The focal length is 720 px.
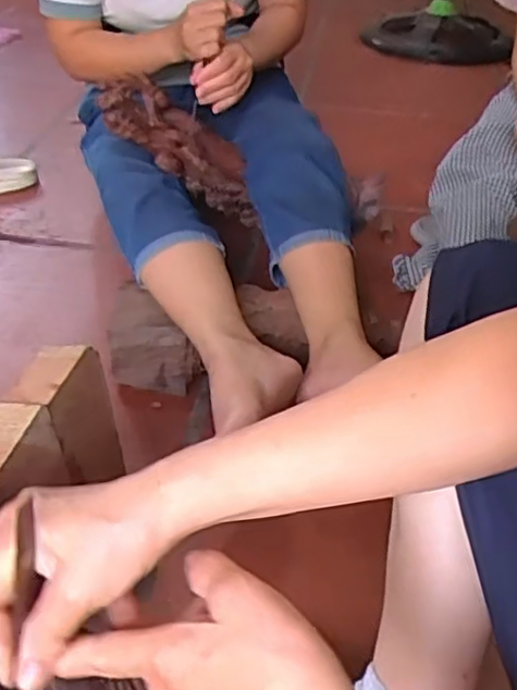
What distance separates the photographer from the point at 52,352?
2.056 ft

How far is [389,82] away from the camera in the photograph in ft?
6.044

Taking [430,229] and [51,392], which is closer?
[51,392]

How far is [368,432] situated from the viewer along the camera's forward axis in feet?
1.176

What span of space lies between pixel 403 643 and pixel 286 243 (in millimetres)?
549

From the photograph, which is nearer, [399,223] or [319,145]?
[319,145]

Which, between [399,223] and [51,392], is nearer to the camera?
[51,392]

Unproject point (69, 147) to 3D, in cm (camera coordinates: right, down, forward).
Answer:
(-39.0, -40.9, 148.2)

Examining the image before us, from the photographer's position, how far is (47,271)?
3.754 ft

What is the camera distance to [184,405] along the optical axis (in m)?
0.892

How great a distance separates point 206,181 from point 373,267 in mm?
320

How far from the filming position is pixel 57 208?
4.192 feet

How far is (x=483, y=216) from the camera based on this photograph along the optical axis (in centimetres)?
107.1

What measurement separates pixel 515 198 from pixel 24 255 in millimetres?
783

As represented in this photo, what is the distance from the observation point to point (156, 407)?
0.881 meters

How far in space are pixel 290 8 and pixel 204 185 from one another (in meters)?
0.359

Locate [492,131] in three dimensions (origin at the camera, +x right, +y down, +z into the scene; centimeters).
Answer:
(38.4, -35.1, 115.7)

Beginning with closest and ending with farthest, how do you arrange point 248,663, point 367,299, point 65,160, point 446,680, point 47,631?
point 248,663 < point 47,631 < point 446,680 < point 367,299 < point 65,160

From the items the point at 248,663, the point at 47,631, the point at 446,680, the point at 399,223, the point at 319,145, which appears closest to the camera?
the point at 248,663

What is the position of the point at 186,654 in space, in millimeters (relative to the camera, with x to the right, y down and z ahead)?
(-33, 141, 333)

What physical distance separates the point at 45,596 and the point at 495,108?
45.39 inches

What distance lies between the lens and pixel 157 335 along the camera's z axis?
86.5cm

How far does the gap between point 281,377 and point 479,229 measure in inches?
19.15
